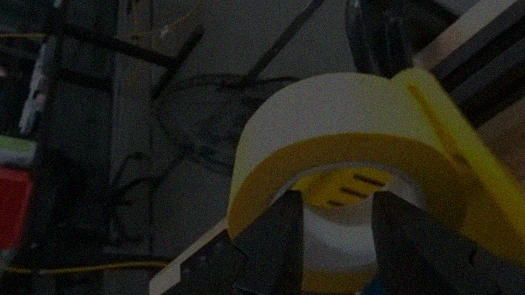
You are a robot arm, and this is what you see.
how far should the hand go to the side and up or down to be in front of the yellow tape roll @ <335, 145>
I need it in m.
0.002 metres left, 0.022 metres up
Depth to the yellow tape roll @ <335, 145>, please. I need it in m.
Roughly 0.094 metres
